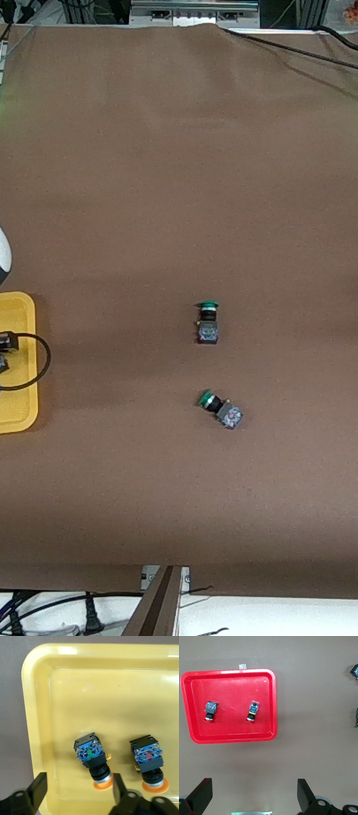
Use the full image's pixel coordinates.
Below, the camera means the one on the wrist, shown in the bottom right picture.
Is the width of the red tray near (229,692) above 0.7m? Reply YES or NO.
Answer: NO
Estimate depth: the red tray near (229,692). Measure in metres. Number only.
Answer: 0.534
